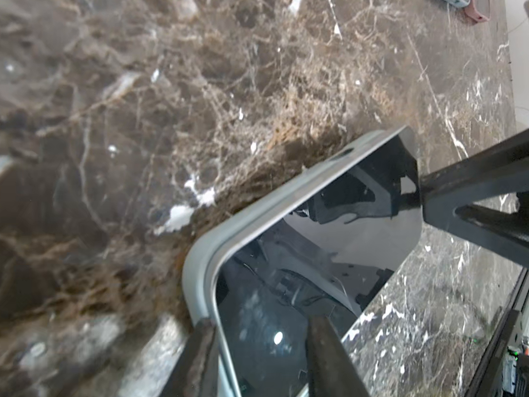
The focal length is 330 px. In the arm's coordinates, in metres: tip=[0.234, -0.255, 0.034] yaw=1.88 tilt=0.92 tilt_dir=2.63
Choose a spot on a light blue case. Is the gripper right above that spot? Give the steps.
Light blue case: at (215, 247)
Going straight down, the gripper lands at: (226, 326)
Error right in the image ≈ -0.003 m
Error up in the image ≈ 0.023 m
Image right, in the arm's axes = (cos(yaw), sin(yaw)) = (cos(1.88), sin(1.88)) = (-0.304, 0.953)
Image up, in the arm's axes = (-sin(yaw), cos(yaw)) = (-0.953, -0.304)
Move = error right × image right + error up × image up = -0.003 × (-0.304, 0.953) + 0.023 × (-0.953, -0.304) = (-0.021, -0.010) m
Goal = tip + move = (0.234, -0.255) + (-0.021, -0.010) = (0.213, -0.265) m
Length of the move = √((-0.021)² + (-0.010)²) = 0.023 m
Lined up (within 0.02 m)? 0.023 ≥ 0.02, so no
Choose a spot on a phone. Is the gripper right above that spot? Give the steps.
Phone: at (306, 255)
Going straight down, the gripper lands at: (226, 326)
Error right in the image ≈ 0.038 m
Error up in the image ≈ 0.015 m
Image right, in the arm's axes = (cos(yaw), sin(yaw)) = (cos(1.88), sin(1.88)) = (-0.304, 0.953)
Image up, in the arm's axes = (-sin(yaw), cos(yaw)) = (-0.953, -0.304)
Move = error right × image right + error up × image up = 0.038 × (-0.304, 0.953) + 0.015 × (-0.953, -0.304) = (-0.026, 0.032) m
Goal = tip + move = (0.234, -0.255) + (-0.026, 0.032) = (0.208, -0.223) m
Length of the move = √((-0.026)² + 0.032²) = 0.041 m
Lined up (within 0.02 m)? 0.041 ≥ 0.02, so no
